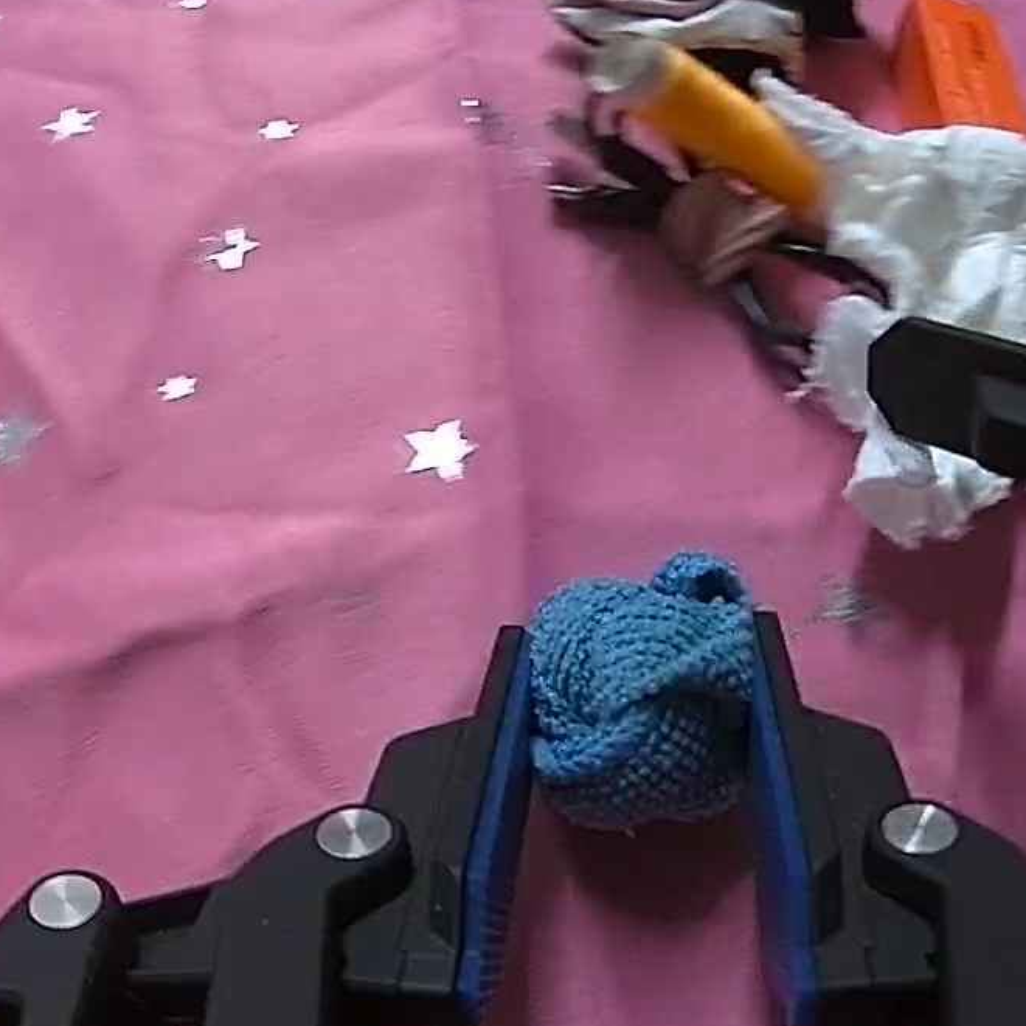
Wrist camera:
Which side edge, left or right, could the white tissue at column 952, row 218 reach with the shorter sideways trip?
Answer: Right.
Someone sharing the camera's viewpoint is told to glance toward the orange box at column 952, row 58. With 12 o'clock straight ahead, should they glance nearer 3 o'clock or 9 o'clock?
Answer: 3 o'clock.
